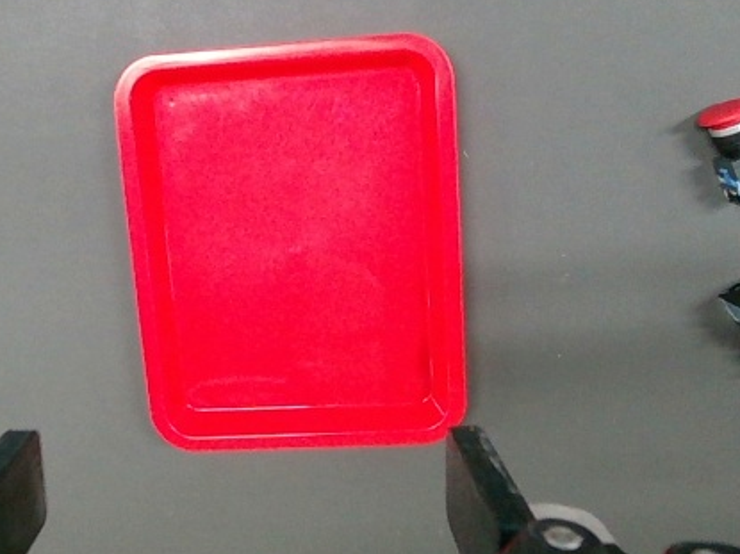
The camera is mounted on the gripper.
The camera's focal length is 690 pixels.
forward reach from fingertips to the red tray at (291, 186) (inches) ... 16.1
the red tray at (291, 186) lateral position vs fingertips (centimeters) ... right: 1.0
